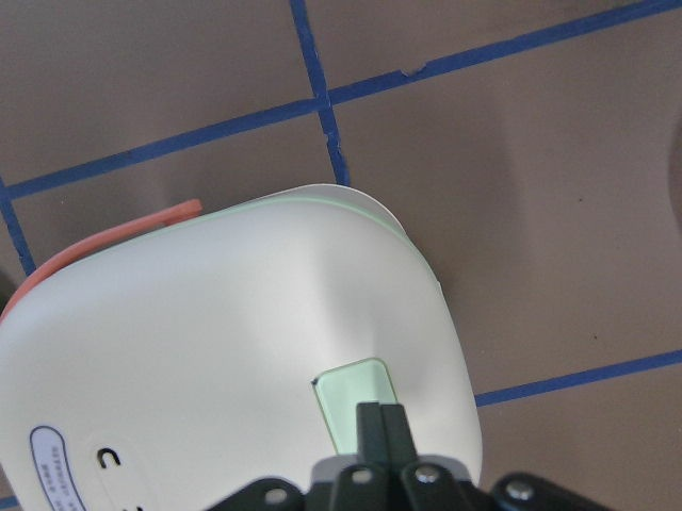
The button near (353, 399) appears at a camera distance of 17 cm.
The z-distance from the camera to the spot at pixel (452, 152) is 33 cm.
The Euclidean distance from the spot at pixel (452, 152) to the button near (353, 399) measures 21 cm.
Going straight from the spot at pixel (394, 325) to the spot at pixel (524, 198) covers 20 cm.
